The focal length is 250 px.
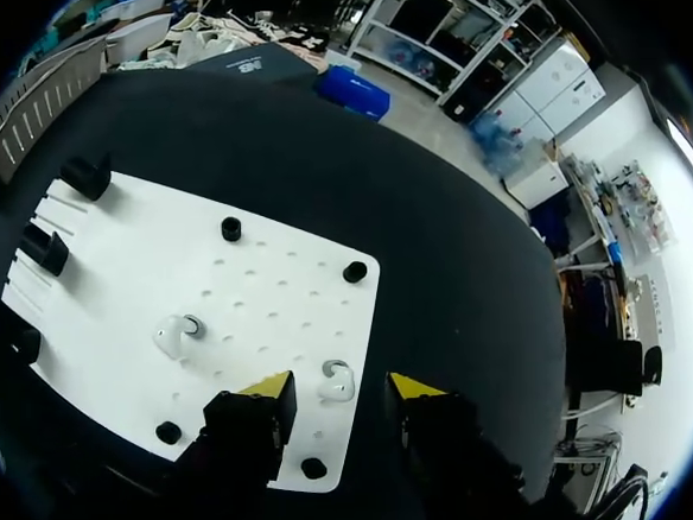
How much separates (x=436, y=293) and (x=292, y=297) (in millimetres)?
117

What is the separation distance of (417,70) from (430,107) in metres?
0.499

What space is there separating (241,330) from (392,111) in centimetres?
221.4

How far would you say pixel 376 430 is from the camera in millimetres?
133

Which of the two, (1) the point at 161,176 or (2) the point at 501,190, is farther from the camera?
(2) the point at 501,190

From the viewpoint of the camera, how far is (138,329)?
0.322ft

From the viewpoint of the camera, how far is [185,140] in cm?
16.3

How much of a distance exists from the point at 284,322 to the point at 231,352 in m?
0.034

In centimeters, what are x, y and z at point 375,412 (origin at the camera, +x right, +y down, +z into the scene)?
(1.9, 9.7, 13.8)

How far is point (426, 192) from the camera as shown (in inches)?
9.56

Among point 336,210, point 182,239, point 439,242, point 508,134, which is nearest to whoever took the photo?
point 182,239

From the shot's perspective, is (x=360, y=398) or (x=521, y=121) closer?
(x=360, y=398)

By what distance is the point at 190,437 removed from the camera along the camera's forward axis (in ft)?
0.286

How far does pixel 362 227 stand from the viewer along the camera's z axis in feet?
0.627

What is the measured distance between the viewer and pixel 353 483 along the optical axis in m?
0.111

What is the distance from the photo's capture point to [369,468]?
0.119m

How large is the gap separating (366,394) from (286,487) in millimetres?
78

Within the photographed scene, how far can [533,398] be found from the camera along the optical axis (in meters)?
0.202

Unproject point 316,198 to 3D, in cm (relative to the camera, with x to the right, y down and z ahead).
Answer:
(-2.3, -4.7, 18.5)

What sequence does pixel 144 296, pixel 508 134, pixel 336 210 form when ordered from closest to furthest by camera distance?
pixel 144 296
pixel 336 210
pixel 508 134

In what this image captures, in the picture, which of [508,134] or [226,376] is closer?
[226,376]

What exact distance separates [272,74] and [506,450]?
780 mm

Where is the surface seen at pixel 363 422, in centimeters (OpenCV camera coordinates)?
(1.1, 10.1, 13.2)
